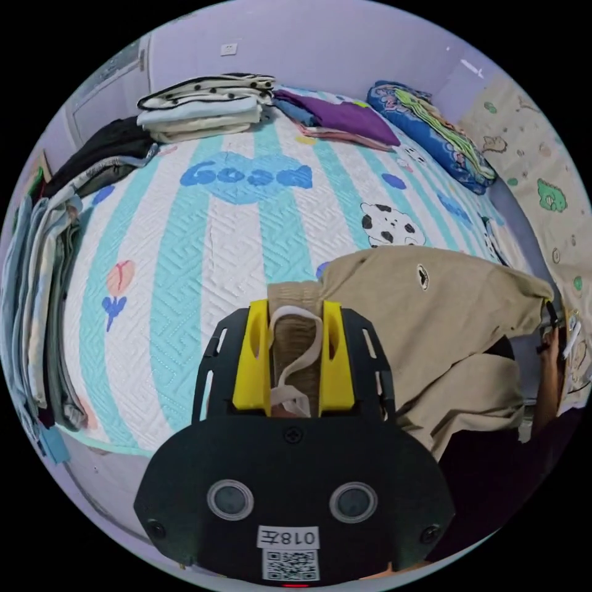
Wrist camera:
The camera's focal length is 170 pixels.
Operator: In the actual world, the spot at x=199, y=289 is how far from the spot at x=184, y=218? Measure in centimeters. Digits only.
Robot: 12.4
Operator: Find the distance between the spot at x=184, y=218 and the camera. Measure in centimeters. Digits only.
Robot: 20.7
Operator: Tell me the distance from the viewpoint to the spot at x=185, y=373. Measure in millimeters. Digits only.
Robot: 150
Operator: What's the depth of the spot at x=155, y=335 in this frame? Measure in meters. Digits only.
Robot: 0.151
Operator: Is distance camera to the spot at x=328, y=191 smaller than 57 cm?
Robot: yes
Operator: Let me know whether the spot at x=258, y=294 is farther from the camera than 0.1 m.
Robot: yes
